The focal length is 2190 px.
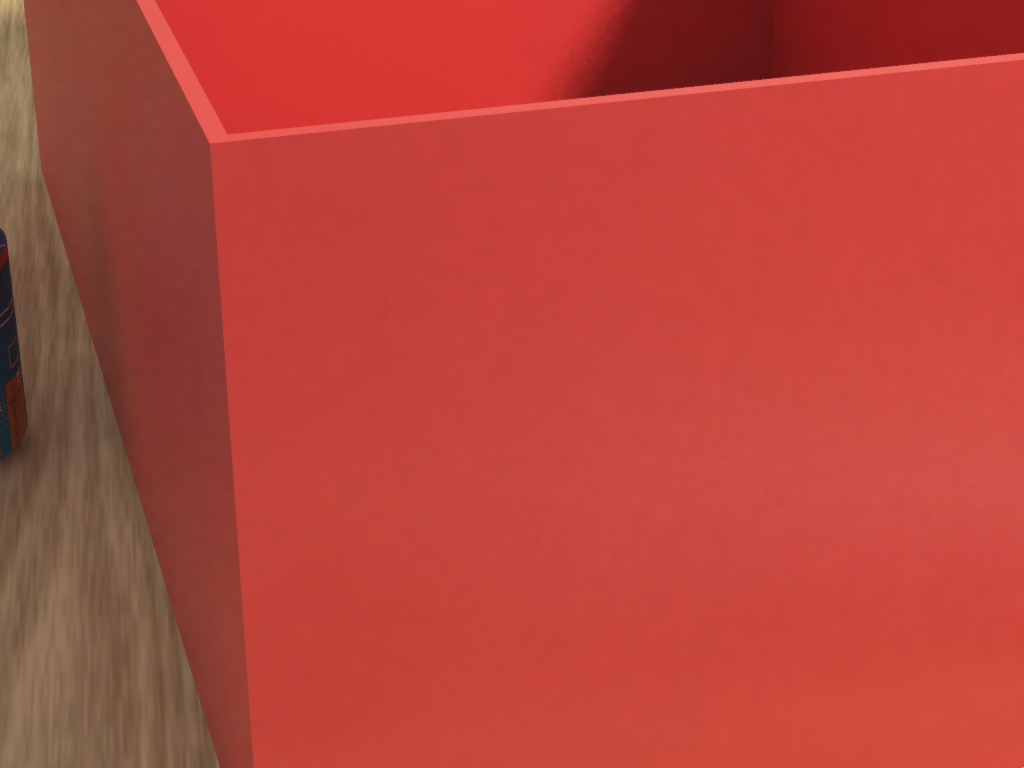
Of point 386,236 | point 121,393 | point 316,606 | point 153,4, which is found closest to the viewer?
point 386,236

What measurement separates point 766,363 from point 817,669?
0.326 ft

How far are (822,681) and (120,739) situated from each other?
8.40 inches

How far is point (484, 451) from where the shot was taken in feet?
1.802

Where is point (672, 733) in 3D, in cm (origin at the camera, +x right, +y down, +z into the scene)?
(4.4, 9.7, 60.5)

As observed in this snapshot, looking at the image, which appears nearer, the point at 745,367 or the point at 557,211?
the point at 557,211

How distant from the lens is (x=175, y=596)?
715mm

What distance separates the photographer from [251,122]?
44.26 inches

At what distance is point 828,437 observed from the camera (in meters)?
0.578

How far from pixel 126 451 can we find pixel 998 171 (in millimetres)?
390

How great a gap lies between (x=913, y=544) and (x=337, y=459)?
16.8 cm

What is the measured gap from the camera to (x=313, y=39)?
1115 mm

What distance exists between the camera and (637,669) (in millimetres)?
592

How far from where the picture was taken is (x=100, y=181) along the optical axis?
2.569ft

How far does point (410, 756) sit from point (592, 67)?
646 millimetres

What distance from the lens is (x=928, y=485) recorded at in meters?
0.594

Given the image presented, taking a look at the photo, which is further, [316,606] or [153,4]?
[153,4]

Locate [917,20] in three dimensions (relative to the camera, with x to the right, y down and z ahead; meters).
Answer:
(0.189, -0.169, 1.020)

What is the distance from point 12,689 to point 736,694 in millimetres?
235

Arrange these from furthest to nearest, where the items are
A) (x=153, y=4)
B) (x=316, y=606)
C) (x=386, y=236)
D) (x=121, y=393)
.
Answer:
(x=121, y=393) > (x=153, y=4) > (x=316, y=606) > (x=386, y=236)

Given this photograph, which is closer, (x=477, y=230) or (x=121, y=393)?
(x=477, y=230)

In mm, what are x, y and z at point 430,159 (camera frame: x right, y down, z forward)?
(-19, -52, 511)

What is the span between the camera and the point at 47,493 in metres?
0.803
